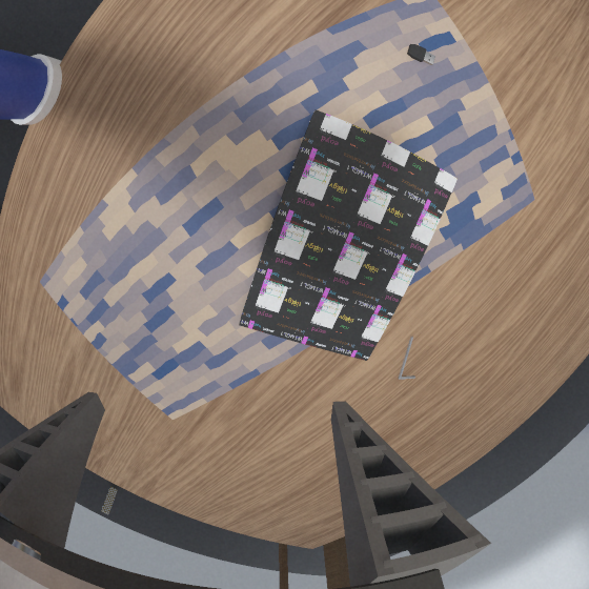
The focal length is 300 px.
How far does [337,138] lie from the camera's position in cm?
25.1

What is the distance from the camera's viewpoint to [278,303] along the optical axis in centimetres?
32.0

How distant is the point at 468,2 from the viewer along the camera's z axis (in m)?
0.187

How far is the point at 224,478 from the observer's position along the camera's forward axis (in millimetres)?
493

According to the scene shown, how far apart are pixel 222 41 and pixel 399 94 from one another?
0.610 ft

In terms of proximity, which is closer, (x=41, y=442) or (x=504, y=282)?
(x=41, y=442)

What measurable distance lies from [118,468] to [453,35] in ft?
2.981

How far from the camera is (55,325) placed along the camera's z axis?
0.343m

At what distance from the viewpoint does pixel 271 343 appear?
362 mm

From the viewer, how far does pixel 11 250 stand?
0.291m

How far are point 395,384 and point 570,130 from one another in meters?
0.456

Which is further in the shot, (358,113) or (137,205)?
(137,205)

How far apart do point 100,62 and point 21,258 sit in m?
0.279

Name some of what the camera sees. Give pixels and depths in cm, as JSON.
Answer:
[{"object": "book", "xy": [345, 239], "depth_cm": 29.3}, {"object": "USB stick", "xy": [420, 54], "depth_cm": 21.9}, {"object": "hex key", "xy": [404, 362], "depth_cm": 38.0}]

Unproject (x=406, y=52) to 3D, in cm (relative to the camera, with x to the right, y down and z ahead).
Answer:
(11.6, -25.1, 22.5)

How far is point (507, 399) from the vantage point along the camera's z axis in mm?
442

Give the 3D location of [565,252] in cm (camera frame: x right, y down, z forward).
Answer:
(41.2, -6.3, 32.3)

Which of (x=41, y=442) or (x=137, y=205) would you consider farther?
(x=137, y=205)
